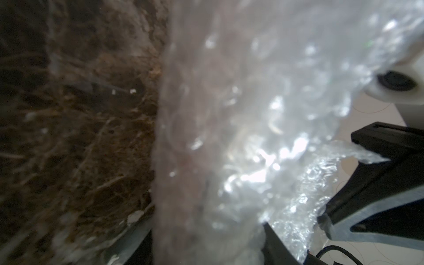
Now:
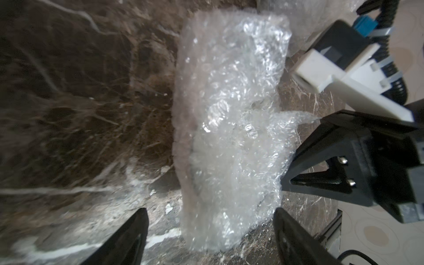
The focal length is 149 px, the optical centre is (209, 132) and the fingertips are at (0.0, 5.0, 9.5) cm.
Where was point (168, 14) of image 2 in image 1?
out of view
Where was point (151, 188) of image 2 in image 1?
[110, 253]
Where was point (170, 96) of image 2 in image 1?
[142, 94]
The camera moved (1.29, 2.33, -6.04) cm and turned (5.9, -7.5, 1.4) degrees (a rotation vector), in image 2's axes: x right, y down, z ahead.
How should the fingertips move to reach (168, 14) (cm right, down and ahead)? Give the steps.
Match in image 1: out of view, so can't triangulate
Estimated depth ≈ 14.5 cm
Right of the camera ≈ -4.0 cm
Down from the camera ≈ -10.8 cm
Offset = (right, down, depth) − fingertips = (-4.0, -10.8, 14.5) − (0.0, 5.0, 9.5) = (-4.0, -15.8, 5.0) cm
Between the fingers? no
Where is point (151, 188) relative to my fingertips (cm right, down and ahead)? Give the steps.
Match in image 1: (110, 253)
Lens distortion: small
With the camera's turn undone = (110, 253) rotated by (-5.9, 7.5, -1.4) degrees = (132, 272)
Disparity in y = 272 − 188 = 84 px
Pixels from centre = 272 − 132 = 140 px
Depth = (focal length × move down − pixels from centre × move ahead) / disparity = (149 × 2.33 − 140 × (-6.04)) / 84 = (347.17 − (-845.6)) / 84 = 1192.77 / 84 = 14.2 cm
Right of the camera ≈ -5.5 cm
Down from the camera ≈ 5.0 cm
Offset = (right, down, depth) − fingertips = (-5.5, 5.0, 14.2) − (0.0, 5.0, 9.5) = (-5.5, 0.0, 4.7) cm
Between the fingers? no
